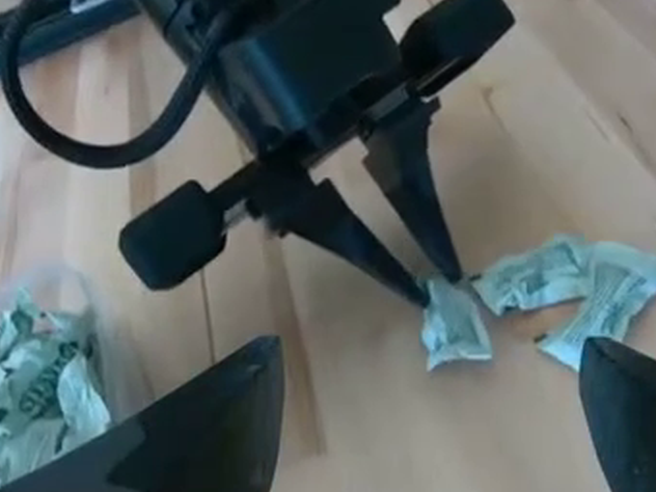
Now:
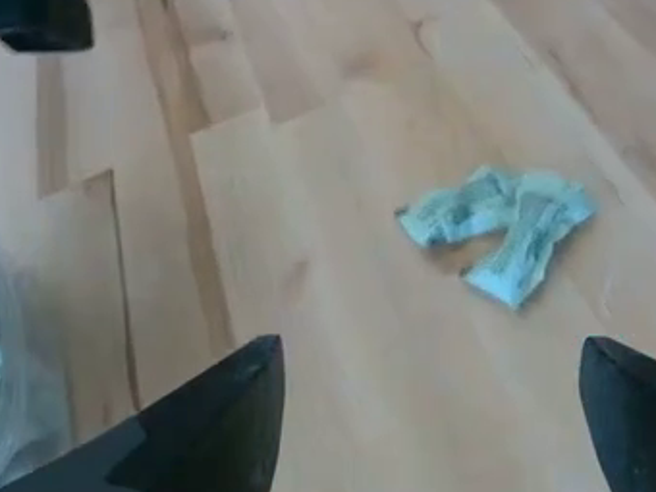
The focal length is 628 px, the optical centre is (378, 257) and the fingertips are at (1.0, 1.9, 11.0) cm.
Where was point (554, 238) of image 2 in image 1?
[630, 312]
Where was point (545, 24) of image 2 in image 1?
[616, 92]
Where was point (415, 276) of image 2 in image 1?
[490, 343]
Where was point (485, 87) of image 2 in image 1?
[557, 155]
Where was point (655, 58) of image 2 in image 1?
out of view
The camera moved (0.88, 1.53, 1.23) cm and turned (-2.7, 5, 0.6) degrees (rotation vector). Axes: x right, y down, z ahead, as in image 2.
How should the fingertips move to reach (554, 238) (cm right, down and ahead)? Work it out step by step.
Same point in image 1: (630, 312)
Lens distortion: small
With the camera's turn undone = (630, 312) rotated by (2.7, -5, -0.6) degrees = (568, 279)
Parallax in y = 279 - 238 = 41 px
Pixels from centre = 279 - 257 = 22 px
Depth = (focal length * move down - pixels from centre * move ahead) / parallax = (628 * 1.53 - 22 * 1.23) / 41 = (960.84 - 27.06) / 41 = 933.78 / 41 = 22.8 cm
Right of the camera = (x - centre x) * depth / focal length = (554 - 378) * 22.8 / 628 = 6.4 cm
Down from the camera = (y - centre y) * depth / focal length = (238 - 257) * 22.8 / 628 = -0.7 cm
Offset = (right, down, depth) - fingertips = (6.4, -0.7, 22.8) - (1.0, 1.9, 11.0) = (5.4, -2.6, 11.8) cm
Would closing now pinch that exact spot? no
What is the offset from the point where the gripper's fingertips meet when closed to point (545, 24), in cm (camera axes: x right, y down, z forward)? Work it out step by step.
Same point in image 1: (616, 92)
Lens distortion: small
With the camera's turn undone = (616, 92) rotated by (2.7, -5, -0.6) degrees = (556, 63)
Parallax in y = 63 - 24 = 39 px
Pixels from centre = 63 - 257 = -194 px
Depth = (focal length * move down - pixels from centre * move ahead) / parallax = (628 * 1.53 - (-194) * 1.23) / 39 = (960.84 - (-238.62)) / 39 = 1199.46 / 39 = 30.8 cm
Right of the camera = (x - centre x) * depth / focal length = (545 - 378) * 30.8 / 628 = 8.2 cm
Down from the camera = (y - centre y) * depth / focal length = (24 - 257) * 30.8 / 628 = -11.4 cm
Offset = (right, down, depth) - fingertips = (8.2, -11.4, 30.8) - (1.0, 1.9, 11.0) = (7.2, -13.3, 19.8) cm
Would closing now pinch that exact spot? no
